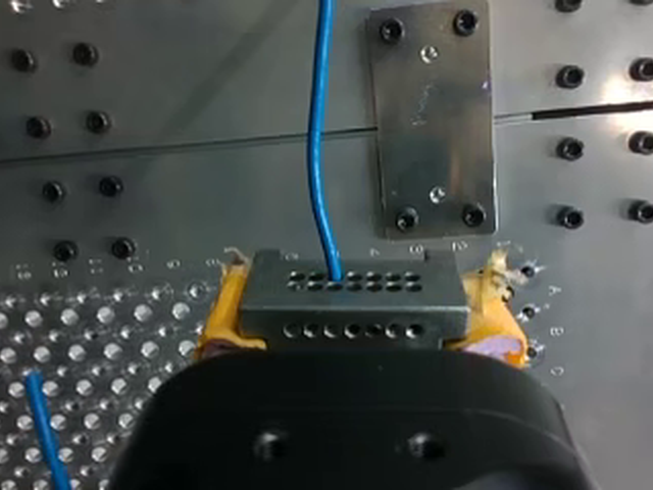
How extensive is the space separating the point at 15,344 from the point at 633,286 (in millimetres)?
315

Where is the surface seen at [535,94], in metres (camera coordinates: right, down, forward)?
(0.091, -0.065, 0.263)

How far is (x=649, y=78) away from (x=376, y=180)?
0.123m

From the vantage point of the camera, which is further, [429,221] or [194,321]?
[194,321]

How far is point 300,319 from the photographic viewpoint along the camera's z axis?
0.112 m

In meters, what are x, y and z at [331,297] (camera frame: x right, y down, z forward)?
(0.001, 0.010, 0.114)

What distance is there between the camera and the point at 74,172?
1.005ft

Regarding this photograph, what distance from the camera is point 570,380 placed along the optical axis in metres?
0.291

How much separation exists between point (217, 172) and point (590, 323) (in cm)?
19.1

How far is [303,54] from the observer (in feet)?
0.905

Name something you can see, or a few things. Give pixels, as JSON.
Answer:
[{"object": "rigid connector", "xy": [349, 297]}]

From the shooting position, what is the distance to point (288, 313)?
0.112 meters

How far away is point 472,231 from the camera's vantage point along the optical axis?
11.02 inches

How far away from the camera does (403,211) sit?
0.922 feet

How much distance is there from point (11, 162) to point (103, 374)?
118 mm

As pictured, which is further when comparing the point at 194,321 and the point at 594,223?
the point at 194,321

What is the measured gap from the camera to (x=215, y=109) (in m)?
0.288

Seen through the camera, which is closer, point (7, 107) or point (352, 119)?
point (352, 119)
